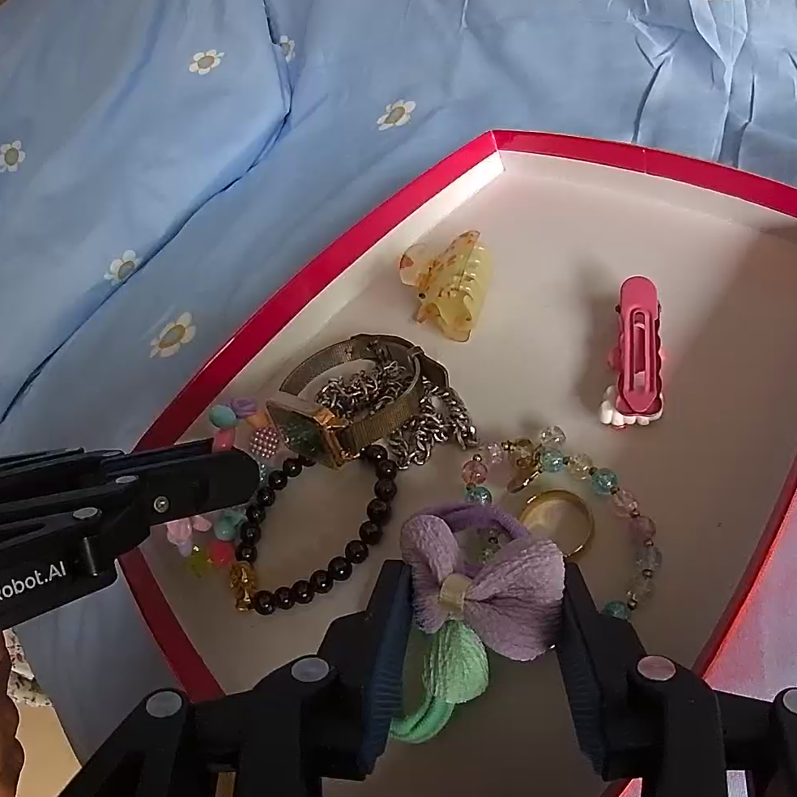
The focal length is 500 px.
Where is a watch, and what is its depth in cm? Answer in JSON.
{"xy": [325, 436], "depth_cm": 15.6}
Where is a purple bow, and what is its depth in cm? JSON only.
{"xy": [509, 598], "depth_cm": 10.3}
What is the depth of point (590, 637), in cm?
8.7
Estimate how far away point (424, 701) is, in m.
0.115
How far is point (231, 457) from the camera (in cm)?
15.1
